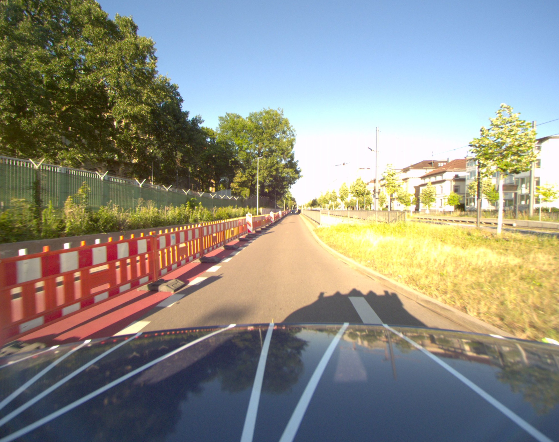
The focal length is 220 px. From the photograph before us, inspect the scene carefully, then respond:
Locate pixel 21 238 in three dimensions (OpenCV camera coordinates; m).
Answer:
(-6.85, 0.46, 5.62)

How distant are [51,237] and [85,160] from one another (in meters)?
12.3

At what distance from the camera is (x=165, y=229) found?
33.9 ft

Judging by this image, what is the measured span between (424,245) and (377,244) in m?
1.76

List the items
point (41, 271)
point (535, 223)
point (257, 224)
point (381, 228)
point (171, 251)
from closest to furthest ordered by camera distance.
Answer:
point (41, 271), point (171, 251), point (381, 228), point (257, 224), point (535, 223)

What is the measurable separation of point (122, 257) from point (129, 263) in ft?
0.67

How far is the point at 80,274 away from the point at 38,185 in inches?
320

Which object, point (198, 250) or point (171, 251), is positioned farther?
point (198, 250)

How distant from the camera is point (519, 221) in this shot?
64.4ft

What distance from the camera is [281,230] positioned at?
1661cm

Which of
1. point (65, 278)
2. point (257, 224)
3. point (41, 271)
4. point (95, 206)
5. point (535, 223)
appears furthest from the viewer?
point (535, 223)

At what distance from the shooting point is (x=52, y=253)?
5.85 metres

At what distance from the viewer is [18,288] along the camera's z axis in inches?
94.0

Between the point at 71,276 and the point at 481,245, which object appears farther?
the point at 481,245

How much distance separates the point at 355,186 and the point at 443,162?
7176 centimetres

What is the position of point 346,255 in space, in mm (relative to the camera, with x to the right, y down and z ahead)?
(2198, 1141, 7407)

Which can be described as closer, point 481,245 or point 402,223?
point 481,245

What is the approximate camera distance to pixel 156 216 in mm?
11937

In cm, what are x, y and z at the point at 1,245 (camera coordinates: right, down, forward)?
(-657, 57, 498)

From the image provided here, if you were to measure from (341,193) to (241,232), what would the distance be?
29.9 metres

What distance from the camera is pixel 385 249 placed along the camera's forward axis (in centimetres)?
860

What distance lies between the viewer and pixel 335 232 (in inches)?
489

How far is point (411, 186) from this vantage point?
8124cm
